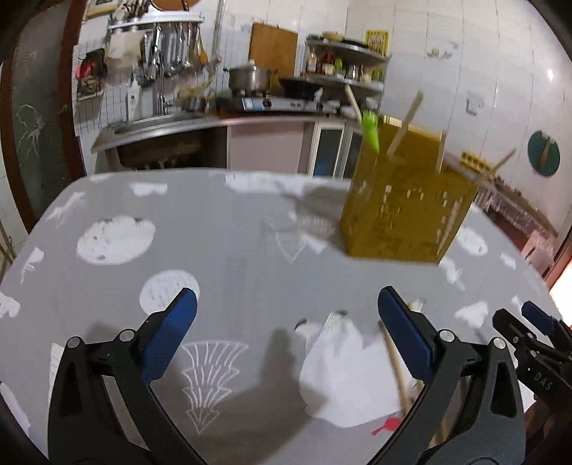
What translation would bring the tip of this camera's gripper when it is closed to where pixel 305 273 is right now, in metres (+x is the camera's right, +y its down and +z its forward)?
(0.021, 0.014, 0.101)

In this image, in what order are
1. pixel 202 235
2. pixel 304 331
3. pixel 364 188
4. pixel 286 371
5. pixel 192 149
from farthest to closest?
pixel 192 149
pixel 202 235
pixel 364 188
pixel 304 331
pixel 286 371

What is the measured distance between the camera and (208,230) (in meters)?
0.265

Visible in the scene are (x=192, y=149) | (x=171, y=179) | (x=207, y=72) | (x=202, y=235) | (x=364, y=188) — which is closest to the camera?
(x=364, y=188)

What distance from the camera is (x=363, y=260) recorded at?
0.259 meters

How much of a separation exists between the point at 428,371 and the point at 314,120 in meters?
1.391

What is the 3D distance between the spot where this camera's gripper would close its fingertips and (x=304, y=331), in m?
0.074

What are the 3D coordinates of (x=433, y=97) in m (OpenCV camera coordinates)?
(1.212, -1.067, 1.273)

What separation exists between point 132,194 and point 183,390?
31.5 cm

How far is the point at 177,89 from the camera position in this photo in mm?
1049

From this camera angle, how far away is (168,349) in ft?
0.234

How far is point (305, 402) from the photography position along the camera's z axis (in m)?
0.124

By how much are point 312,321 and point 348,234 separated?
130mm

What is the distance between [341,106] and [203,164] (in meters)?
1.353

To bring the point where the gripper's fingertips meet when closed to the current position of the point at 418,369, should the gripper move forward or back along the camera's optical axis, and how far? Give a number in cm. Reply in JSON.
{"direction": "back", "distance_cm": 7.1}

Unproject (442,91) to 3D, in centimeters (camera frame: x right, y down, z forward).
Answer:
(126.3, -110.3, 118.1)

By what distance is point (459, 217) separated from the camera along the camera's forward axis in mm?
222

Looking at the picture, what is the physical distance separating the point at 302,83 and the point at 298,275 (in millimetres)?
1407

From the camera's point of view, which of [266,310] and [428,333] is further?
[266,310]

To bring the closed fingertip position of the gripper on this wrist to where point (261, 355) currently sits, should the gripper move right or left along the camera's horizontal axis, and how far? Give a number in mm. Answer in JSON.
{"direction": "left", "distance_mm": 19}

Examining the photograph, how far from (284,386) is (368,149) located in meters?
0.246

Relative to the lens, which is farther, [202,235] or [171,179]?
[171,179]

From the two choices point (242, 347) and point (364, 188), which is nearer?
point (242, 347)

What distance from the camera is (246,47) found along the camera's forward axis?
3.842 ft

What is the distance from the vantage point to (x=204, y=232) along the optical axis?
260mm

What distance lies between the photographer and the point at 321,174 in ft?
5.221

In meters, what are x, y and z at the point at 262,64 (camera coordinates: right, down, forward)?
(-0.178, -1.222, 1.315)
